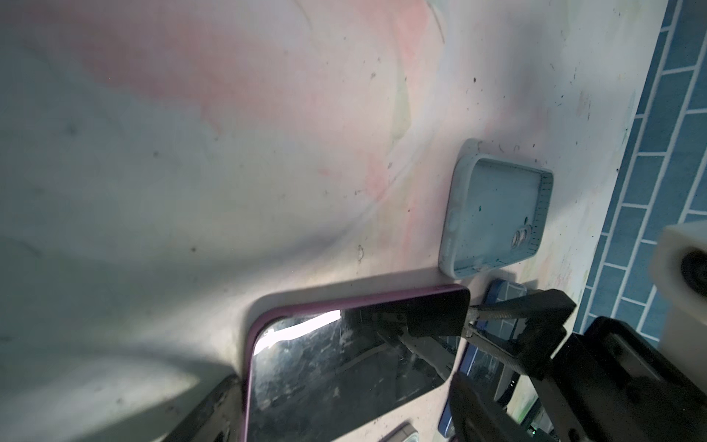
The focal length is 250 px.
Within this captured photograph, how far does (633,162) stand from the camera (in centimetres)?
48.5

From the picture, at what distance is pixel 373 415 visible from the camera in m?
0.150

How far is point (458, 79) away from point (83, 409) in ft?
0.634

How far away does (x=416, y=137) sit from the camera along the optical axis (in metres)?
0.123

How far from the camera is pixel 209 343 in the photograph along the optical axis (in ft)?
0.283

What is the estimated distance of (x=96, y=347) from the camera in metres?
0.068

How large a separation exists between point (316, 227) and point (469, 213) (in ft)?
0.381

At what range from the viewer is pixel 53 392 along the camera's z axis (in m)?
0.065

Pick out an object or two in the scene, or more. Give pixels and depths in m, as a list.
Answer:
- phone (336,367): 0.121 m

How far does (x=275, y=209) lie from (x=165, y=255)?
36 mm

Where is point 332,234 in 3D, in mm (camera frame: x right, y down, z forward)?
(-5, -3, 106)

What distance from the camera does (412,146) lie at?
0.402 ft

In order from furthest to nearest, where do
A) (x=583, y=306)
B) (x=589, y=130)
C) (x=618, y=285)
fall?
1. (x=583, y=306)
2. (x=618, y=285)
3. (x=589, y=130)

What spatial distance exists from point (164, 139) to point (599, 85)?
0.402 m

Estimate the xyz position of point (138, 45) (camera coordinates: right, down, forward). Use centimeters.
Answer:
(-5.0, -4.4, 6.0)

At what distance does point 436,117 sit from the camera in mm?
128

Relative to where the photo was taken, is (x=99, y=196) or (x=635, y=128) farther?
(x=635, y=128)

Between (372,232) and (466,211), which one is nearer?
(372,232)
